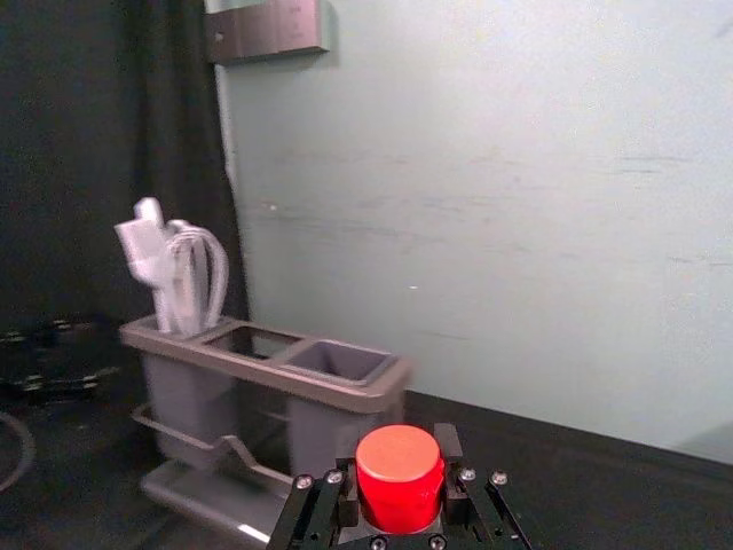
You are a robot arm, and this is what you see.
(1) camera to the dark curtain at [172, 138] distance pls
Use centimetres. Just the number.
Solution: 92
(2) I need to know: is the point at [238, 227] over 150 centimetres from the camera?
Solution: no
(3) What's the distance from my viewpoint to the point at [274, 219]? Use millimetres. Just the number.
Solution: 999
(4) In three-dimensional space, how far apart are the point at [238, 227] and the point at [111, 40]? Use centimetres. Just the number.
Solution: 42
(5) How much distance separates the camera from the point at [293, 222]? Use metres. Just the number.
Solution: 0.98
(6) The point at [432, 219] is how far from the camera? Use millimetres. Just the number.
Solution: 839
